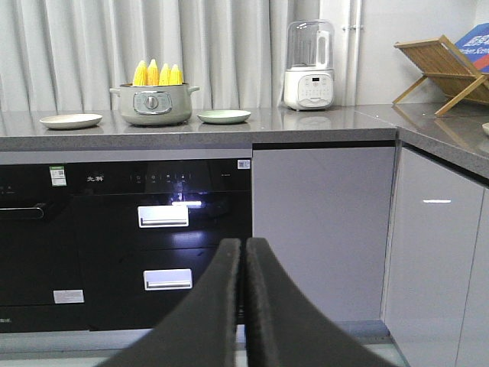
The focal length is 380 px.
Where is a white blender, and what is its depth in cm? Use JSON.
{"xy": [309, 68], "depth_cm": 158.2}
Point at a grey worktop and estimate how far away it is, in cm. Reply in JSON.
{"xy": [306, 118], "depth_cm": 141.7}
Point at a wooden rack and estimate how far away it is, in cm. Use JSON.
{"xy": [442, 70], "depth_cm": 149.6}
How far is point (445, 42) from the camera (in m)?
1.268
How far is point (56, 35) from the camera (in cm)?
166.5
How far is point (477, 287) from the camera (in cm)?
82.6
